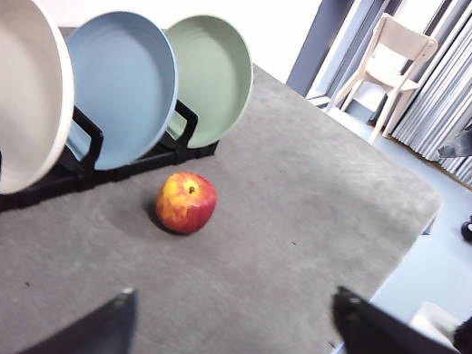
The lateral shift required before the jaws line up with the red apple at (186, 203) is 6 cm left.
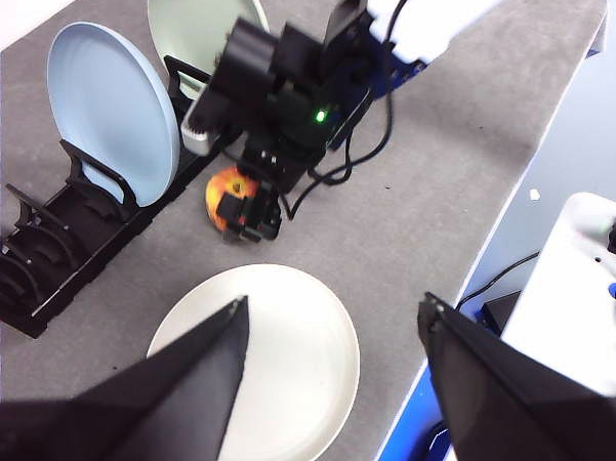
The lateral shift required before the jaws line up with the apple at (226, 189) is 12 cm left.
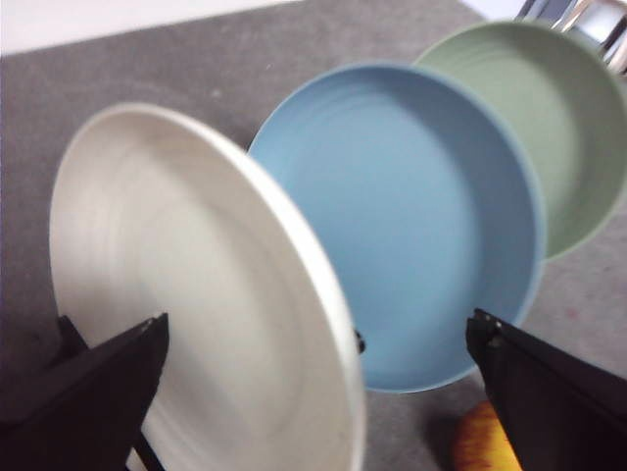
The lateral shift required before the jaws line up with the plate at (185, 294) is 7 cm left.
